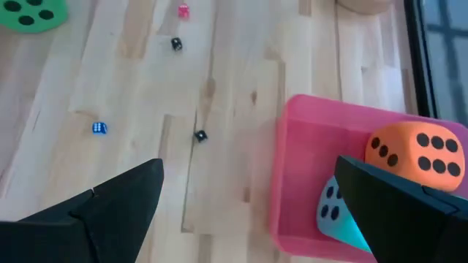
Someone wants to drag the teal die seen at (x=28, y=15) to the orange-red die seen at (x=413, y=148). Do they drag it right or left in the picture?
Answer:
right
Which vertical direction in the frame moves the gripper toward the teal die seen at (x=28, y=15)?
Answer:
up
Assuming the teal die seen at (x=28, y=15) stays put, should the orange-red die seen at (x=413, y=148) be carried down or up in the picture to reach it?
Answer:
up
